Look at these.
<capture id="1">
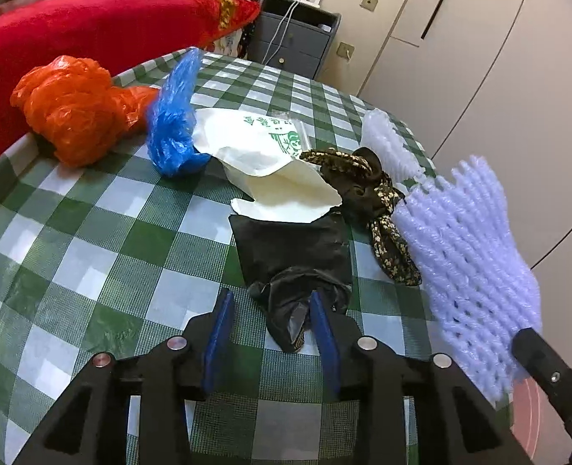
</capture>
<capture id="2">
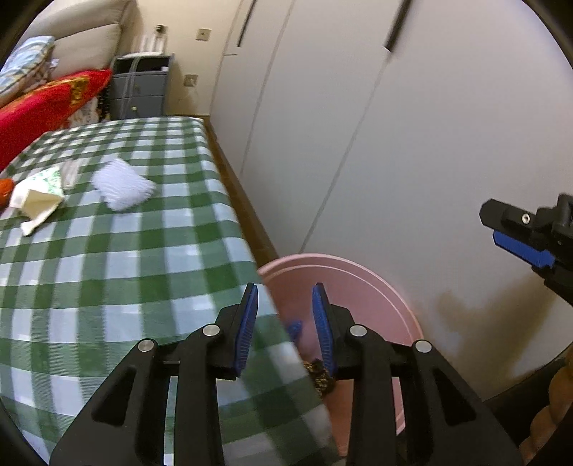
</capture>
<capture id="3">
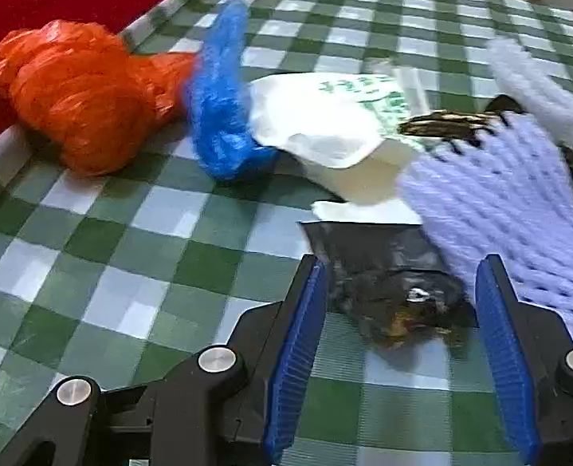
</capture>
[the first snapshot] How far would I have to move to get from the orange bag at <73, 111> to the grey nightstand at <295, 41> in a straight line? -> 106.9 centimetres
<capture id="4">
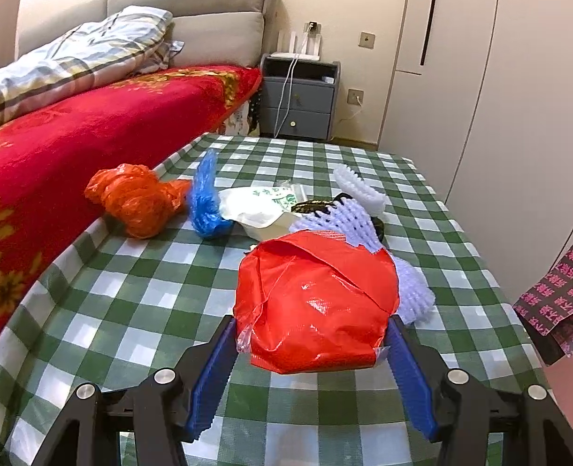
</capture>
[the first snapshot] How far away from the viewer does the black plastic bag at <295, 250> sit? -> 13.5 centimetres
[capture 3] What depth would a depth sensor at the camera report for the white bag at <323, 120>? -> 24.9 centimetres
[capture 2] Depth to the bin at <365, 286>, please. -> 30.3 centimetres
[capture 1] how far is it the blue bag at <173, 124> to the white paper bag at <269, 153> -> 6.4 centimetres
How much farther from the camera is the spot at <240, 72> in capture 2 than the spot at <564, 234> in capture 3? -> 57.2 centimetres
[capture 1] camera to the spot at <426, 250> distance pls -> 11.3 centimetres
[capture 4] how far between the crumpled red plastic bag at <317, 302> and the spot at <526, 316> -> 12.6 centimetres
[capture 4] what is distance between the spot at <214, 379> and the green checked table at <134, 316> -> 16.8 centimetres
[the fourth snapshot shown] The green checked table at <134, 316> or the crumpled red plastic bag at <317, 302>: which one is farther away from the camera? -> the green checked table
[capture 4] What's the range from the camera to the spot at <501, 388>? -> 16.4 centimetres
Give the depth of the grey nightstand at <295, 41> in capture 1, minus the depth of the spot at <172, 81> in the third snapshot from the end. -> -18.0 centimetres
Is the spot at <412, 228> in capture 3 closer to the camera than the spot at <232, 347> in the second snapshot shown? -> no
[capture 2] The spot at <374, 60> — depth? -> 25.4 centimetres
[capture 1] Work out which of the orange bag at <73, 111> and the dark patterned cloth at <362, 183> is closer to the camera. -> the orange bag
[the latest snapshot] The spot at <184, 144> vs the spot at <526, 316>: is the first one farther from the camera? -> yes
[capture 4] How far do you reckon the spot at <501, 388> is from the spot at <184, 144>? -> 60.8 centimetres
